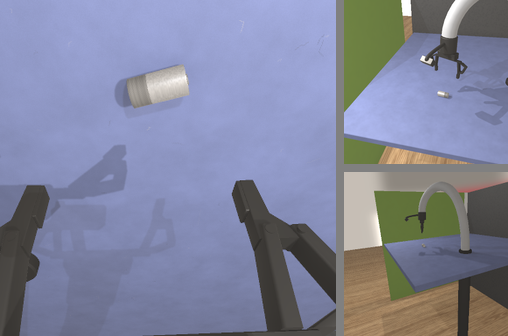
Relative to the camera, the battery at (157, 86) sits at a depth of 0.234 metres.
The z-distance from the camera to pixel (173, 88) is 0.235 metres.
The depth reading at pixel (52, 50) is 0.230 metres.
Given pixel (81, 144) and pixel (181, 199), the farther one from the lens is pixel (181, 199).
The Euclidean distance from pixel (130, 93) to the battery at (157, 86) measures 0.024 metres.
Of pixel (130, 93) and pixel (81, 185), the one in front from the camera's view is pixel (130, 93).
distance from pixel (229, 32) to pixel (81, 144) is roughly 0.179 metres
